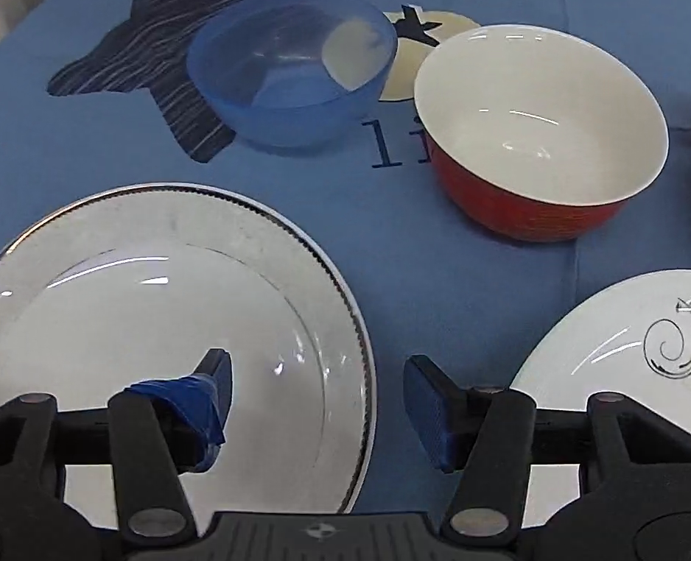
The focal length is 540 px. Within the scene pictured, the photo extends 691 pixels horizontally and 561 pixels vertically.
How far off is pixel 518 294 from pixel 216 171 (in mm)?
154

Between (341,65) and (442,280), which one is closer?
(442,280)

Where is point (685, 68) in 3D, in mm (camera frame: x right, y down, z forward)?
(232, -137, 300)

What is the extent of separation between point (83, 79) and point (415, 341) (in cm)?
26.3

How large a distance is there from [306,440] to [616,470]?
0.131 m

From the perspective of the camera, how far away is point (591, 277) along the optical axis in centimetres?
22.6

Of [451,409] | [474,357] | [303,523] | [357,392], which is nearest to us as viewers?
[303,523]

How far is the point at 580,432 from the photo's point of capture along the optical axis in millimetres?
89

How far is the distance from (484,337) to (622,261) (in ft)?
0.257

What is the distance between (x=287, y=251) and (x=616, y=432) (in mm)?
146

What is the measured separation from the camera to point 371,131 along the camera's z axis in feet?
0.895

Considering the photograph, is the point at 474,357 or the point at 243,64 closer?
the point at 474,357

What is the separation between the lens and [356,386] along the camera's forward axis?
177 millimetres

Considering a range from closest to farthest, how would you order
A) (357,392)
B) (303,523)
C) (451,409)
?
1. (303,523)
2. (451,409)
3. (357,392)

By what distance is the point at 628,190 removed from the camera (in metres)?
0.198

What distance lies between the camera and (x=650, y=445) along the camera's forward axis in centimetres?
7.7

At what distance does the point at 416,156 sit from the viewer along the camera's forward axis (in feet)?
0.863

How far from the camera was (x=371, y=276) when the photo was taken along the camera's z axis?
9.07 inches

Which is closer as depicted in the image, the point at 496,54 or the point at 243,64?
the point at 496,54

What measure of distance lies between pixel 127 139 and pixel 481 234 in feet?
0.628

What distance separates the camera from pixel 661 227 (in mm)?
237

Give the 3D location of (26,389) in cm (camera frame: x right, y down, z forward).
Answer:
(-13.0, 4.8, 19.6)

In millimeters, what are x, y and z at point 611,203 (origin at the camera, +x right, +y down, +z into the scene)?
(95, -26, 179)
